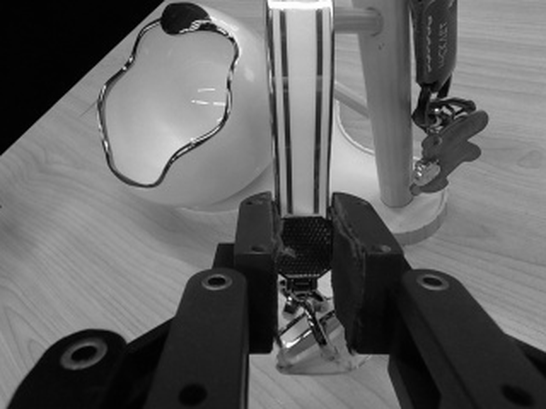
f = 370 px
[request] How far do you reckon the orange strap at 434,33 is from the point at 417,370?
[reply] 113mm
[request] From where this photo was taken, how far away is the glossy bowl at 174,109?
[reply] 295mm
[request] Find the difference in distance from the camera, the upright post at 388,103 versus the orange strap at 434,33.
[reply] 34mm
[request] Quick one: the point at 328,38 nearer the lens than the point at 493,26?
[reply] yes
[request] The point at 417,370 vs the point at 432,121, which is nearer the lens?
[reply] the point at 417,370
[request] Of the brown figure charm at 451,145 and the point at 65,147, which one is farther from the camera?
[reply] the point at 65,147
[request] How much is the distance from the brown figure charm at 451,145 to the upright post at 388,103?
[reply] 45mm
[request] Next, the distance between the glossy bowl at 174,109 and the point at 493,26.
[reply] 265mm
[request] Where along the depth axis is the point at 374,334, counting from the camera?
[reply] 80mm
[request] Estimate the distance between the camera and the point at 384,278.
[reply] 75mm
